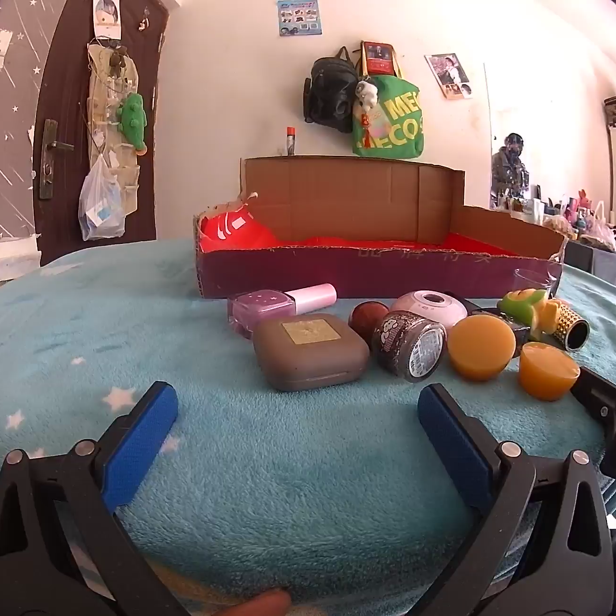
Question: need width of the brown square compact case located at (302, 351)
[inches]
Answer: 1.9

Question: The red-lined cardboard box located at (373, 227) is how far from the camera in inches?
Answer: 18.0

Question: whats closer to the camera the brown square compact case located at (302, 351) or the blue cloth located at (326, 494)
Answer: blue cloth

